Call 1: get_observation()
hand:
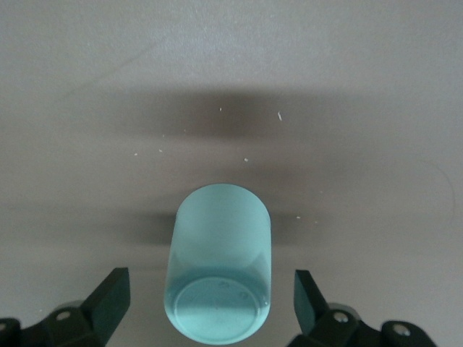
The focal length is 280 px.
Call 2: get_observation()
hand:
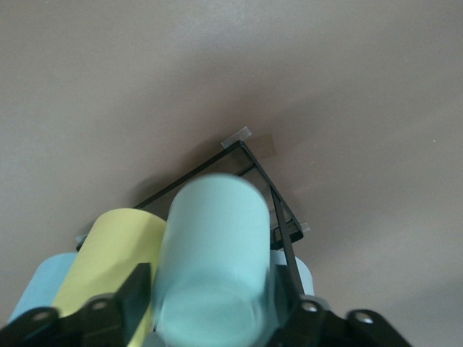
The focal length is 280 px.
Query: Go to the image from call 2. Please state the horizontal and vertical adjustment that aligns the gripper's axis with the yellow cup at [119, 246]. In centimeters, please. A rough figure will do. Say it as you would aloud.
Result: Left seven centimetres; up one centimetre
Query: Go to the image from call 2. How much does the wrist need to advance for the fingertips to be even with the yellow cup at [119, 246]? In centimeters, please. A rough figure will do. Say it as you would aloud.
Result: Three centimetres
